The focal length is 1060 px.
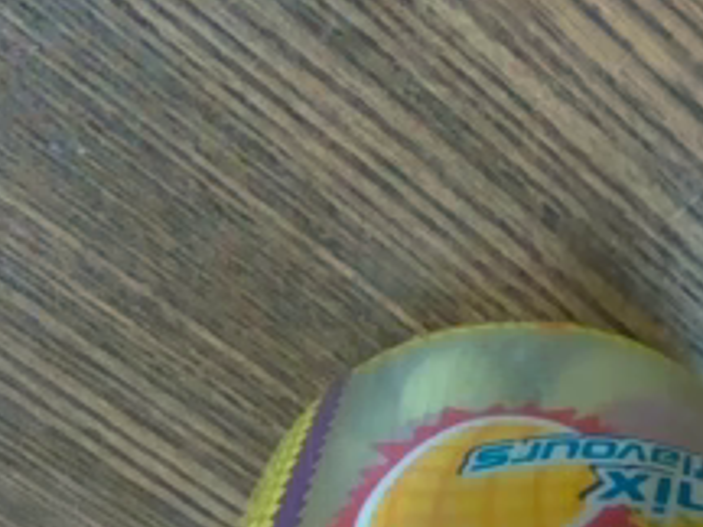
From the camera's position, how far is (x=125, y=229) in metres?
0.111

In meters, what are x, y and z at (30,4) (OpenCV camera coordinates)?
(-0.029, -0.024, 0.105)

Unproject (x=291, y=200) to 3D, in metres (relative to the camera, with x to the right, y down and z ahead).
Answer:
(-0.005, -0.006, 0.109)

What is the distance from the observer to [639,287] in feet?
0.355

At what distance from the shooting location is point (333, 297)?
0.366 ft

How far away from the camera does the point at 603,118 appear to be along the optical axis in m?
0.103

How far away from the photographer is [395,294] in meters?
0.111

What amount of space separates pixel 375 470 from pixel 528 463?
0.48 inches

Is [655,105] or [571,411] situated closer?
[571,411]

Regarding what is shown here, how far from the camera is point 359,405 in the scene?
96mm

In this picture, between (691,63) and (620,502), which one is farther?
(691,63)

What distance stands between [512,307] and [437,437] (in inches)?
1.26

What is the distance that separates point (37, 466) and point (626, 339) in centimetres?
6.5

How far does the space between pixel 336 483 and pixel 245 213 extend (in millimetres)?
36

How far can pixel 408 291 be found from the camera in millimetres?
111

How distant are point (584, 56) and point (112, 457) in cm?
6.6

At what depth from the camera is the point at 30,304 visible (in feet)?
0.377

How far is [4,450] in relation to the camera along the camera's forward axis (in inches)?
4.75

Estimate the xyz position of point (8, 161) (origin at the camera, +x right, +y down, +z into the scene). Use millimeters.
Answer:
(-32, -10, 110)

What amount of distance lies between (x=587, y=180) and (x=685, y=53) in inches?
0.62
